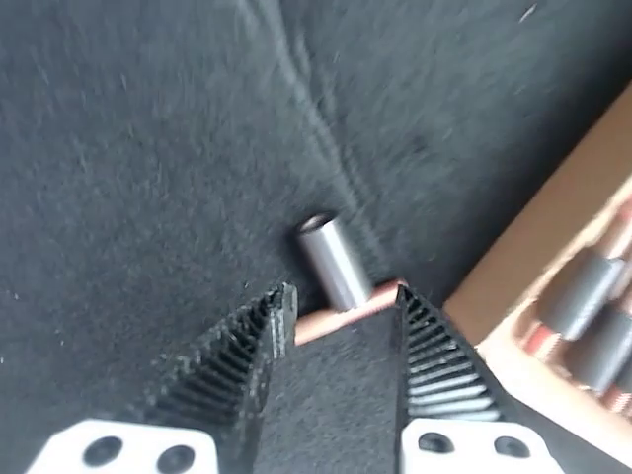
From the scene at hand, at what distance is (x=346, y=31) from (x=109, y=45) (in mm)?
84

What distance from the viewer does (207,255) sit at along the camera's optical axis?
0.181 meters

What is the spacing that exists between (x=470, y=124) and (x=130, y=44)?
12.9 centimetres

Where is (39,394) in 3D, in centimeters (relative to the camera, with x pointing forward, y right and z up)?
(19.0, -11.5, -6.9)

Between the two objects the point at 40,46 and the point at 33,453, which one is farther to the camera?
the point at 33,453

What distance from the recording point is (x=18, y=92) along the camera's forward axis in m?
0.159

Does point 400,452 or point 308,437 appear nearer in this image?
point 400,452

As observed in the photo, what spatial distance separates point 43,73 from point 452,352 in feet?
0.528

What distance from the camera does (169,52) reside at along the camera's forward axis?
6.30 inches

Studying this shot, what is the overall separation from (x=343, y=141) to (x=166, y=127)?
66 millimetres

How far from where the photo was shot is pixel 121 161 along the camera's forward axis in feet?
0.551

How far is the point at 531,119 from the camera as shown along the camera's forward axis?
0.177 m

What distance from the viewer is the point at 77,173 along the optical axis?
0.549 feet

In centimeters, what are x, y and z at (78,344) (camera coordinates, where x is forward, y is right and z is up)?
(18.6, -9.6, -4.7)

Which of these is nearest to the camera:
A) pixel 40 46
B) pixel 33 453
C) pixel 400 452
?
pixel 400 452

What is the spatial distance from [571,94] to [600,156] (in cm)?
3.2

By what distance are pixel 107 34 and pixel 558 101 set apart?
169mm

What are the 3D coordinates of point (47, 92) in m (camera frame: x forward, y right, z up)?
(0.160, -0.094, 0.049)

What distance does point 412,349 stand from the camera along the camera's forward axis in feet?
0.334

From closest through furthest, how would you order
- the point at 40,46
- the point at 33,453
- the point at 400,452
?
the point at 400,452 < the point at 40,46 < the point at 33,453

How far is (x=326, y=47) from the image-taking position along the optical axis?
0.537 ft

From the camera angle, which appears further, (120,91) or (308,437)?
(308,437)

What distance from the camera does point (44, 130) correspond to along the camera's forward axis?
0.163 meters
